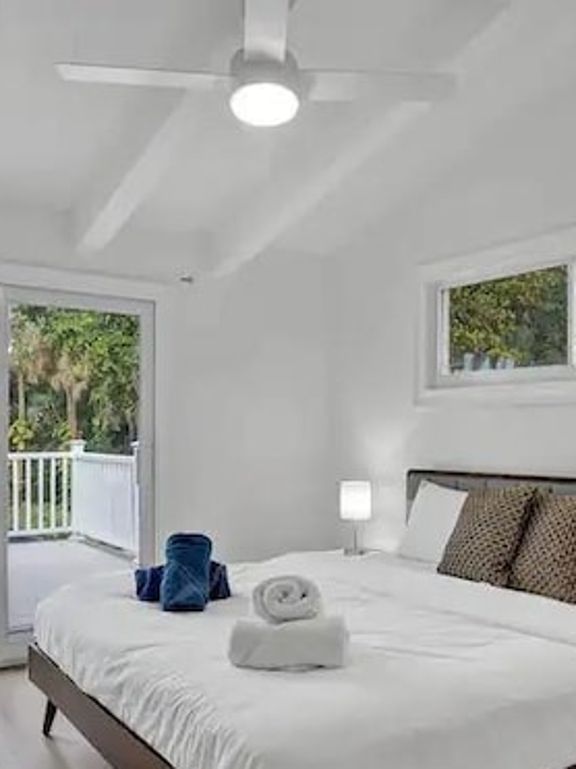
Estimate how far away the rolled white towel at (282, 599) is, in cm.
248.0
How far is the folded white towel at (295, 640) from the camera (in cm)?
224.6
